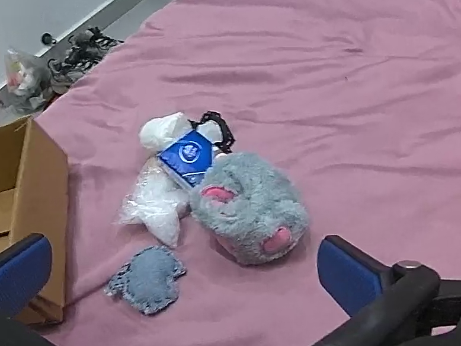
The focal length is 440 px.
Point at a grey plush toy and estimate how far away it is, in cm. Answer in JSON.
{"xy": [246, 200], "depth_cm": 33.9}
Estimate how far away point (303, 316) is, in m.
0.31
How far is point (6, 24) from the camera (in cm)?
141.8
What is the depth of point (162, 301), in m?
0.35
